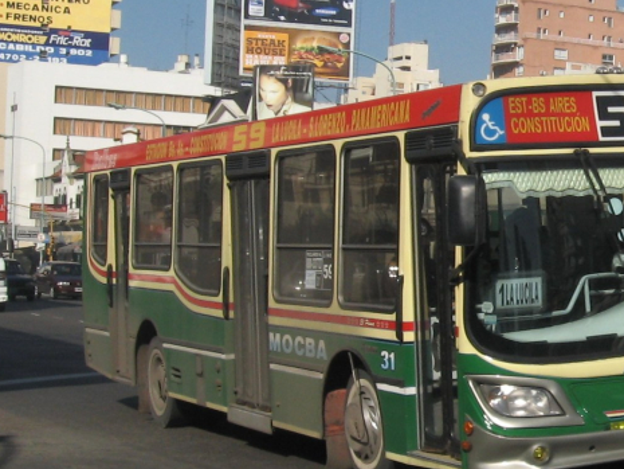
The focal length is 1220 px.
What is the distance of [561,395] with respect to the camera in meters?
7.55

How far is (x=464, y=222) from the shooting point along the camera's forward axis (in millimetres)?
7461

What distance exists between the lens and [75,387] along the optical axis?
1728 cm

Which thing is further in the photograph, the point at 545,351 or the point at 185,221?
the point at 185,221

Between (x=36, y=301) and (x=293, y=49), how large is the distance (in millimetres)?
19058

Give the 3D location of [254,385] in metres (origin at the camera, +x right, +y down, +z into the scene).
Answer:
(-0.51, 1.33, 10.82)

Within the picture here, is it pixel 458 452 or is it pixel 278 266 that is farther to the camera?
pixel 278 266

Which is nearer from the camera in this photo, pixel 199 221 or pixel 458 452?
pixel 458 452

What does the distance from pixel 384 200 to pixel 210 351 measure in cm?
344

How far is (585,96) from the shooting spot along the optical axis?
26.3 feet

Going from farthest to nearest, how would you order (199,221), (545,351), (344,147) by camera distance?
(199,221)
(344,147)
(545,351)

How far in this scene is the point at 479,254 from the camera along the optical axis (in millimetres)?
7726

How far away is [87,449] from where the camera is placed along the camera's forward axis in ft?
37.9

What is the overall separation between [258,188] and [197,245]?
138 cm

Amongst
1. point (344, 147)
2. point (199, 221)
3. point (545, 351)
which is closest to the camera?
point (545, 351)

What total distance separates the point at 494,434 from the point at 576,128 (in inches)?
81.3

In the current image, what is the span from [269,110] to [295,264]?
45.6 m

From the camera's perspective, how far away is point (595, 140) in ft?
26.0

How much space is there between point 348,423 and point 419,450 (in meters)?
1.10

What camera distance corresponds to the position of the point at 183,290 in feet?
40.0

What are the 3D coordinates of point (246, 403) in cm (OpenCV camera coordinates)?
(-59, 151, 1094)

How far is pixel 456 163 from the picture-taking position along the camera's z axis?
7913mm

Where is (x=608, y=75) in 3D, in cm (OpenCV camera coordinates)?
(201, -107, 817)
